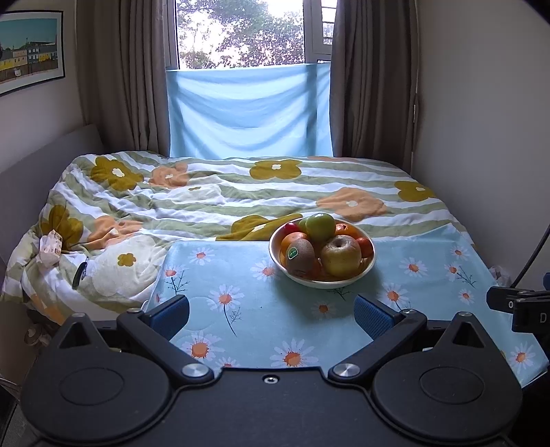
the daisy-print tablecloth near (241, 309) depth from viewpoint: 40 centimetres.
the floral duvet near (213, 192) distance to camera: 114 centimetres.
depth to point (370, 51): 114 centimetres.
real distance point (368, 167) to the daisy-print tablecloth near (241, 309): 120 centimetres.
